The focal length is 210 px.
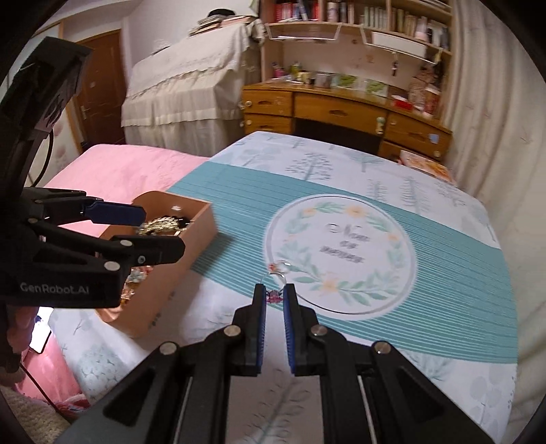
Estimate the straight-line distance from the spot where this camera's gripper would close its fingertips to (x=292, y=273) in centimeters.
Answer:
9.8

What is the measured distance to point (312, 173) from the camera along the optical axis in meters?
0.373

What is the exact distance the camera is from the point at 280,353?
0.165m

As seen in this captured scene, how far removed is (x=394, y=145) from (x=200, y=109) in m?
1.178

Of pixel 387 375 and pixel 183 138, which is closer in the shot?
pixel 387 375

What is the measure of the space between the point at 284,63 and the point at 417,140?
1.141m

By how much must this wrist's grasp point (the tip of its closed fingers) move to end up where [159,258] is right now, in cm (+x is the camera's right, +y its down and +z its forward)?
(-7.1, -2.2, -1.5)

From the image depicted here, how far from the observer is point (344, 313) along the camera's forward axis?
0.190m

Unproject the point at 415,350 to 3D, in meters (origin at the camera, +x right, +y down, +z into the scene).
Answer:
(0.144, 0.116, 0.151)

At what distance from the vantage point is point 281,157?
42.0 centimetres

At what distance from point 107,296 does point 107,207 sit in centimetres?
10.5

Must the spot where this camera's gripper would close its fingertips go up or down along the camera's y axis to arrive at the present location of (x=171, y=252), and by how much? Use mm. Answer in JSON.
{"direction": "up", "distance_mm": 25}

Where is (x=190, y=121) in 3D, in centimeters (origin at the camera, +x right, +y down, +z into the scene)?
(-58.5, -79.7, 122.2)

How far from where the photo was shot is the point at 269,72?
1.129 m

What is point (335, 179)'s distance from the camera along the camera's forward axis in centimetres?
35.9

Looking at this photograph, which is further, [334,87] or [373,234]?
[334,87]

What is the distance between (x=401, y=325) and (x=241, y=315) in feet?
0.577

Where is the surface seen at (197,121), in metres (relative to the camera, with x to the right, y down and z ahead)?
(-0.521, -0.774, 1.205)

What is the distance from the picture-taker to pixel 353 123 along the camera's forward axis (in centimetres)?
88.7

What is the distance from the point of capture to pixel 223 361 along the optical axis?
0.063 metres

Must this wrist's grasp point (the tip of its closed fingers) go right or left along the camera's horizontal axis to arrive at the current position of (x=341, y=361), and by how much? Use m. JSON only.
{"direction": "right", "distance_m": 0.022}

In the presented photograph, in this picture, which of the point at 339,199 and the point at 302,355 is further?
the point at 339,199

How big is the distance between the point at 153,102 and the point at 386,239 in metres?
1.876

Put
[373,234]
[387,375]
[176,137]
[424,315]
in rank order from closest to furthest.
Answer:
[387,375], [424,315], [373,234], [176,137]

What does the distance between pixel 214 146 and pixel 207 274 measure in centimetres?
126.9

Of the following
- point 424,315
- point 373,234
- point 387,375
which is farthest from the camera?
point 373,234

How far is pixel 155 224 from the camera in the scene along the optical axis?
0.260 m
